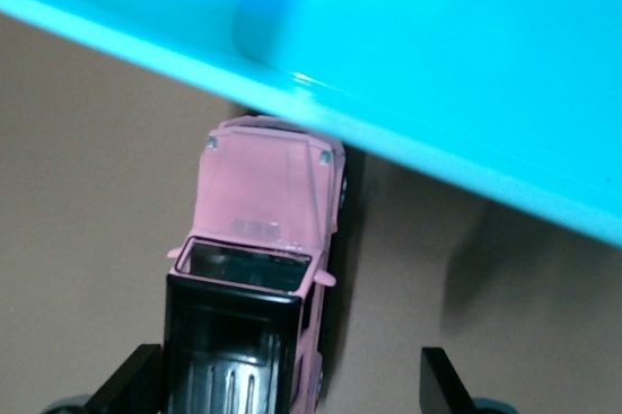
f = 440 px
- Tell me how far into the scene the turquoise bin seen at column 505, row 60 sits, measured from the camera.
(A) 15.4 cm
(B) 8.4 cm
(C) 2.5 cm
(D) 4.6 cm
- A
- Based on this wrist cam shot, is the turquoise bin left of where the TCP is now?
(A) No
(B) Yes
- A
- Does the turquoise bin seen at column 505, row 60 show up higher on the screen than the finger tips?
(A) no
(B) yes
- B
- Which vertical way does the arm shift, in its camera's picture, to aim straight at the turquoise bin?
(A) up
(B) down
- A
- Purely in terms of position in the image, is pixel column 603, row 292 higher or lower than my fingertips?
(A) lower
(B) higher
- B
